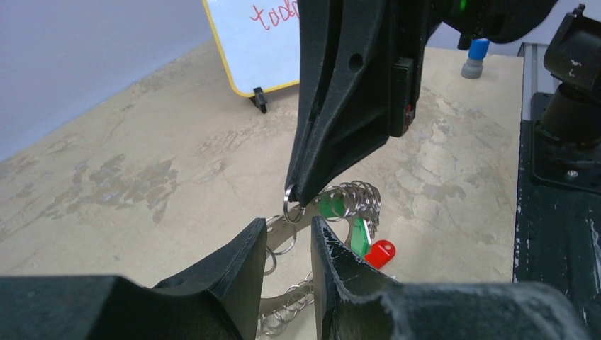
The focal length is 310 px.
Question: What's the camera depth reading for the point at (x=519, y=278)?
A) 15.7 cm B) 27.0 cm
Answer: B

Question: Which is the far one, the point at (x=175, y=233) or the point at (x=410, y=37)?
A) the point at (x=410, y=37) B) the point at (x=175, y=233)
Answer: B

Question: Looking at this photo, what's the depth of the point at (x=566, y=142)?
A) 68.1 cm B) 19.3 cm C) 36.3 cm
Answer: C

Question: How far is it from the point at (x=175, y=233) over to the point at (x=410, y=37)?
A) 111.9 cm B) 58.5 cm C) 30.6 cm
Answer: C

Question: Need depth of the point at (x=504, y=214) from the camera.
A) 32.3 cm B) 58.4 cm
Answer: A

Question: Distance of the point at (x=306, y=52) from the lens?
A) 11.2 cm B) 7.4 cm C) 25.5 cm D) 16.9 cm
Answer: D

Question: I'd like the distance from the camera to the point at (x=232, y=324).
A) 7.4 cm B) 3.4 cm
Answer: A

